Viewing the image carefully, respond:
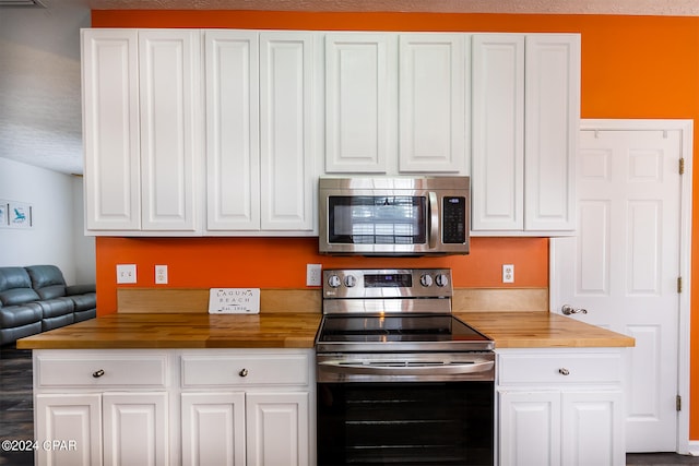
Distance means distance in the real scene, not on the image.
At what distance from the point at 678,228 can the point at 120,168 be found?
3.27 m

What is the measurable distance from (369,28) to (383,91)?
1.94 ft

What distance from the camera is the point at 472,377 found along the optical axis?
5.37 feet

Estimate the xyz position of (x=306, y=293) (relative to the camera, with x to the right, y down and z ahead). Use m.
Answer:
(-0.26, 0.36, 2.29)

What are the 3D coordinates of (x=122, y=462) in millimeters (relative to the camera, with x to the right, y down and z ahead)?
(-990, 1001, 1657)

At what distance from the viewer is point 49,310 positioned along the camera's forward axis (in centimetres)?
527

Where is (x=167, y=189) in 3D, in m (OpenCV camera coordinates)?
(-0.94, -0.23, 1.97)

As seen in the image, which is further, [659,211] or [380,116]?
[659,211]

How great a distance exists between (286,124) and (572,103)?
1.50 meters

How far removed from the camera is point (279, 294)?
7.48ft

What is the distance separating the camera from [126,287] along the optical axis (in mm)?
2279

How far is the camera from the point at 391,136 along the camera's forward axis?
1999mm

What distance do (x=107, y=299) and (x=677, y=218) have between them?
3536 mm

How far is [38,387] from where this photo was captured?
5.39 ft

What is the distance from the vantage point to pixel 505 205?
6.59 ft

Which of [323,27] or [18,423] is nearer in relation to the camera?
[323,27]

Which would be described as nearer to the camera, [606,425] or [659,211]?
[606,425]

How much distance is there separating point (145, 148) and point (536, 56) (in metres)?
2.10

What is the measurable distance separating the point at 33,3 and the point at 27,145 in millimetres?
4063

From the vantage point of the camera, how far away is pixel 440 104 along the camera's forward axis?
2.00 metres

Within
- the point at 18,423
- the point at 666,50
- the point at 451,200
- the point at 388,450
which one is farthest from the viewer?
the point at 18,423

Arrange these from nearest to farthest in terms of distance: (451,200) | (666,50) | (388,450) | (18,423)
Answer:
(388,450) < (451,200) < (666,50) < (18,423)

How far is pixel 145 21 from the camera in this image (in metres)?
2.27
